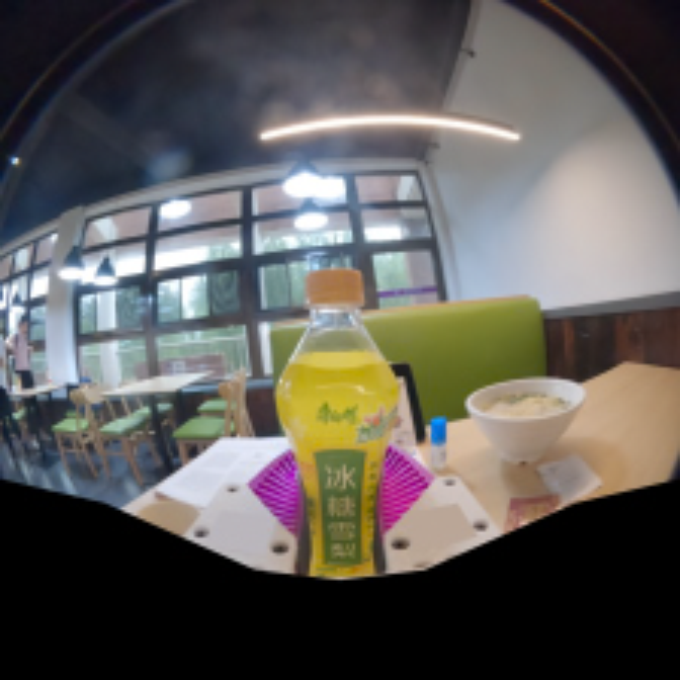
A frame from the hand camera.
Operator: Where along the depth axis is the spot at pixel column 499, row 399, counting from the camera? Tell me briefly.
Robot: 0.39 m from the camera.
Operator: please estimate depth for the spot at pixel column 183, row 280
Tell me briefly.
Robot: It's about 2.72 m away.
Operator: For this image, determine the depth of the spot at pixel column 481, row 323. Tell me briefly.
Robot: Close to 1.07 m.
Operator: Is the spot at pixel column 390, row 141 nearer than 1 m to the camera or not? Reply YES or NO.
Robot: NO
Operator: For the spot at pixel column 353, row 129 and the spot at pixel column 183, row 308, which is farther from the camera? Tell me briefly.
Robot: The spot at pixel column 183, row 308 is further away.
